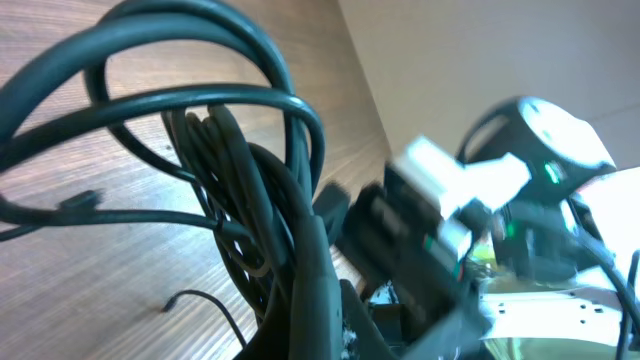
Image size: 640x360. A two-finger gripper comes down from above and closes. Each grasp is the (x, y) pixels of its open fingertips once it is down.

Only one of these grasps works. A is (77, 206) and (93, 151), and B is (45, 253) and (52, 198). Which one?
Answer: B

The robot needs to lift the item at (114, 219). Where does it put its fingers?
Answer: [[93, 245], [99, 198]]

